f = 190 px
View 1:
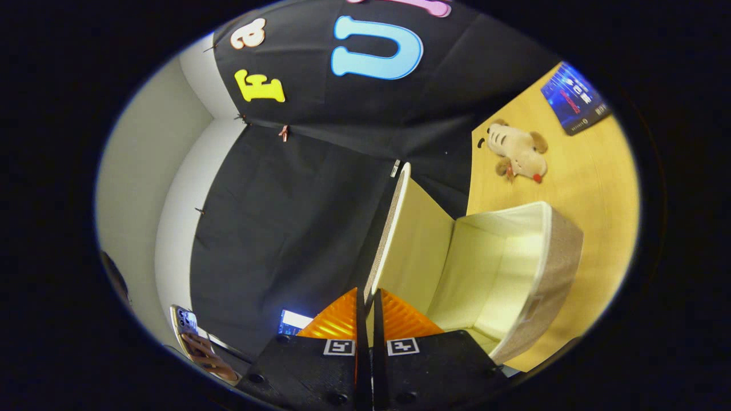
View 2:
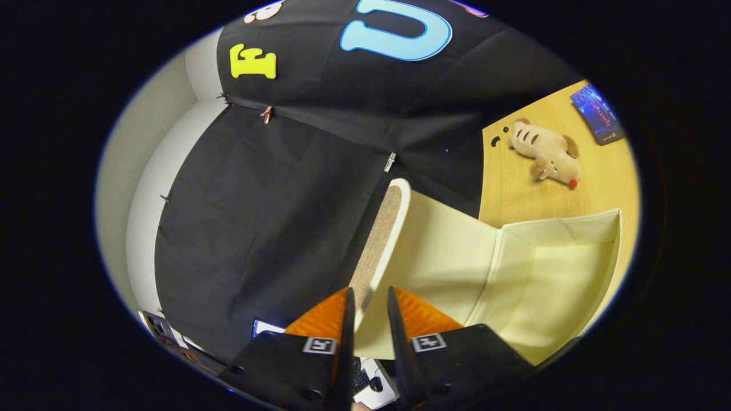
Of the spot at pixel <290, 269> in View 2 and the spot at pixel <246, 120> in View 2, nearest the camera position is the spot at pixel <290, 269> in View 2.
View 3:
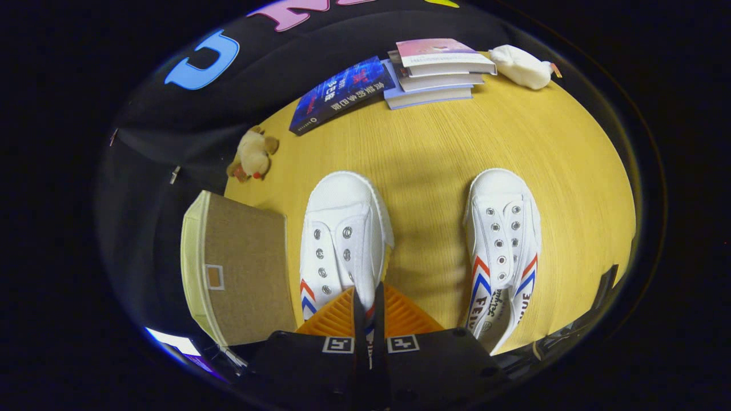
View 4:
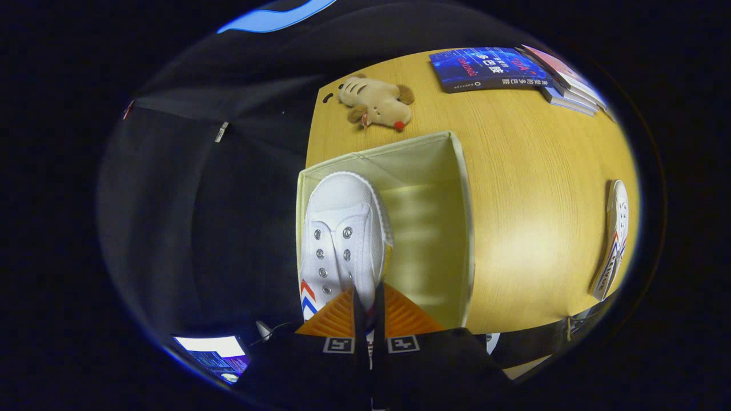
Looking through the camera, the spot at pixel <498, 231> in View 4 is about 10.1 inches away.
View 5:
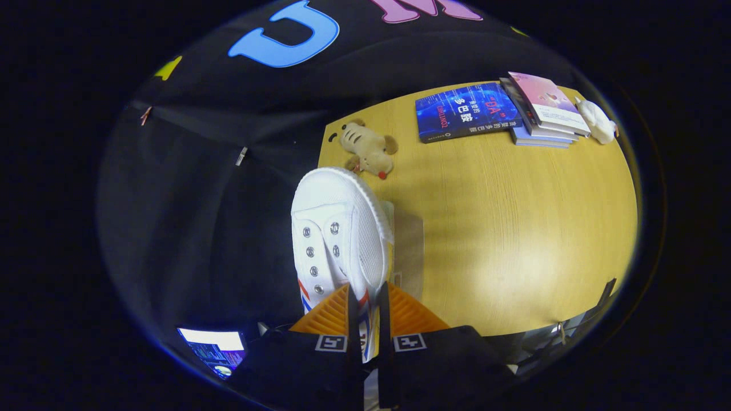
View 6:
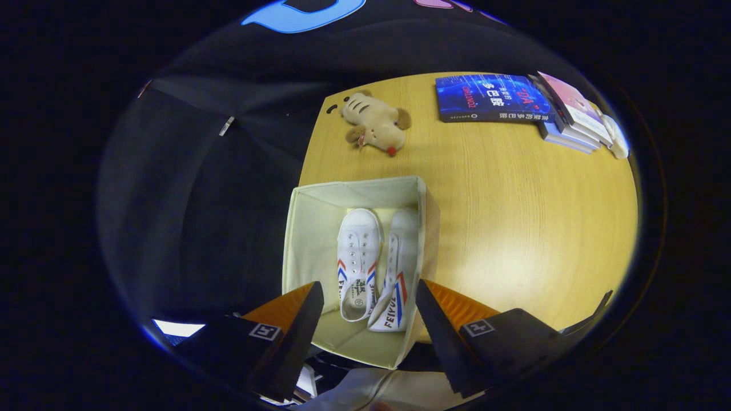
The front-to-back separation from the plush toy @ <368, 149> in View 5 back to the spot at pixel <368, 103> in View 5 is 7.2 inches.
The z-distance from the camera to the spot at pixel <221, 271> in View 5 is 26.8 inches.
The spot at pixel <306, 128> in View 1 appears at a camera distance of 42.9 inches.
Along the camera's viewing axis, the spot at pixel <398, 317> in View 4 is 3.7 inches out.
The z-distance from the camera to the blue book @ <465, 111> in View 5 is 13.8 inches.
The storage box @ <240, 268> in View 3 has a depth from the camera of 8.8 inches.
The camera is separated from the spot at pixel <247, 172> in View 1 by 42.6 inches.
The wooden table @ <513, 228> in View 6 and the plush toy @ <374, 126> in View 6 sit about 14.9 inches from each other.
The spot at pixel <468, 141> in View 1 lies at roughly 32.6 inches from the camera.
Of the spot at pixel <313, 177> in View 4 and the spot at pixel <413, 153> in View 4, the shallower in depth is the spot at pixel <413, 153> in View 4.
